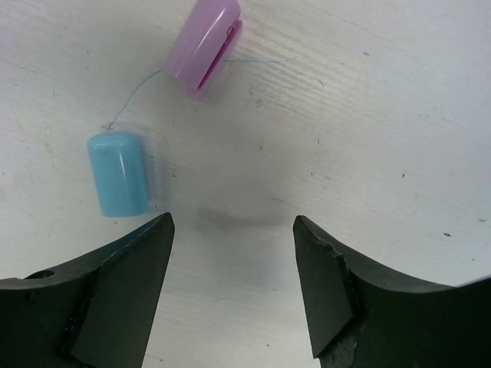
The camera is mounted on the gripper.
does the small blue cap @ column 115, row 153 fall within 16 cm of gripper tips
yes
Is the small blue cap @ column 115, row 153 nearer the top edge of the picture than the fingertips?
Yes.
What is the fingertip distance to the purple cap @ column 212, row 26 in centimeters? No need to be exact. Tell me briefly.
Around 9 cm to the purple cap @ column 212, row 26.
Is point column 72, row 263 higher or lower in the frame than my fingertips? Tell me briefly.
In the frame, point column 72, row 263 appears lower than the fingertips.
